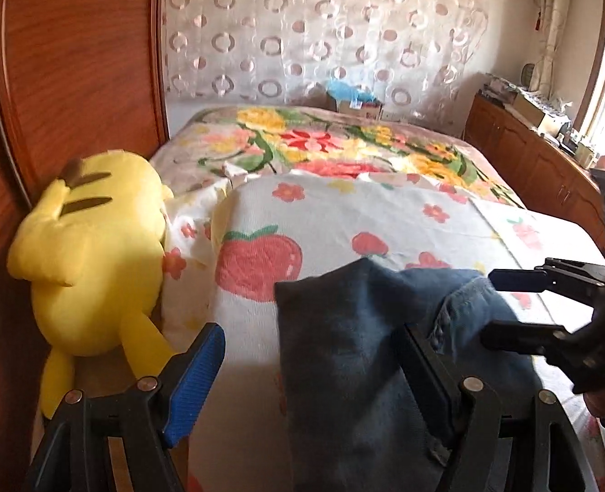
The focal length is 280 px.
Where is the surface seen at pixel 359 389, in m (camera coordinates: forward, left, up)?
(0.103, -0.023, -0.059)

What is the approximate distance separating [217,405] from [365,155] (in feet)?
3.30

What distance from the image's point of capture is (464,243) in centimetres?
27.0

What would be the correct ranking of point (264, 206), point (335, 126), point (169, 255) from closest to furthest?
1. point (264, 206)
2. point (169, 255)
3. point (335, 126)

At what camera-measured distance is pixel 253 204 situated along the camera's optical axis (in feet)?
0.91

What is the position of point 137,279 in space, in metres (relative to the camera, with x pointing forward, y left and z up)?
(0.337, 0.227, -0.044)

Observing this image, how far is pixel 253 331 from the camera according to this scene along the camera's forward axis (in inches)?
7.18

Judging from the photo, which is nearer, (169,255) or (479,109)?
(169,255)

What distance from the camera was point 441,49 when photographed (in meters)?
1.45

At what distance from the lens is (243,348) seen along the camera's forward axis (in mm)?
172

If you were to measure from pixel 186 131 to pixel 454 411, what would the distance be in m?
1.13

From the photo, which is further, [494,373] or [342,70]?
[342,70]

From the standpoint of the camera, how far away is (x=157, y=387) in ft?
0.22

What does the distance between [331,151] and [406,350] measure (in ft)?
3.19

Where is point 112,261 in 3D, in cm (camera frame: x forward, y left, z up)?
(30.6, 24.9, -1.7)

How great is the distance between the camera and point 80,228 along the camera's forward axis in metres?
0.27

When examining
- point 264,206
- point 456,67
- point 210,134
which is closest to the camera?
point 264,206

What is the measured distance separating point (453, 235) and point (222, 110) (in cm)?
118.0

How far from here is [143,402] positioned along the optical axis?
0.06 meters

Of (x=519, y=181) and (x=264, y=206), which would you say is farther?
(x=519, y=181)

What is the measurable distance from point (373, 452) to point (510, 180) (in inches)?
79.18

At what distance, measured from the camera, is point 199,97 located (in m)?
1.71

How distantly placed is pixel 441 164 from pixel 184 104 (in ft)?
5.71
